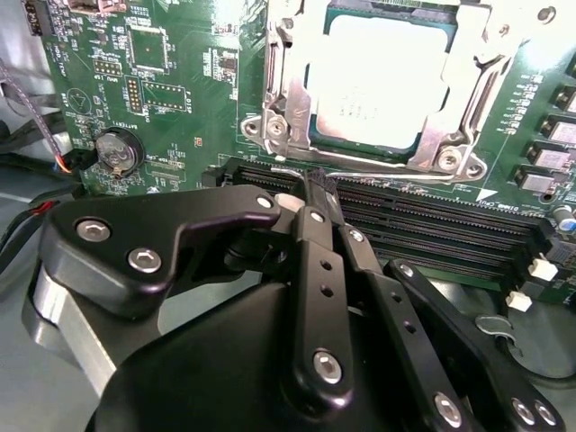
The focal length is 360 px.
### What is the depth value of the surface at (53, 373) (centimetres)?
Estimated at 12.7 centimetres.

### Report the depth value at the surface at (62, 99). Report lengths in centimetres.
Around 16.7 centimetres.

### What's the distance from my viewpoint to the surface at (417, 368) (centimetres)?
Roughly 7.2 centimetres from the viewpoint.

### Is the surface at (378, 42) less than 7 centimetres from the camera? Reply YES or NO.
NO.

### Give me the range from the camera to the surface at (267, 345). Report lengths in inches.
That's 2.8 inches.

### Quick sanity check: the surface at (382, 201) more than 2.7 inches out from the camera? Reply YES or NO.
YES.

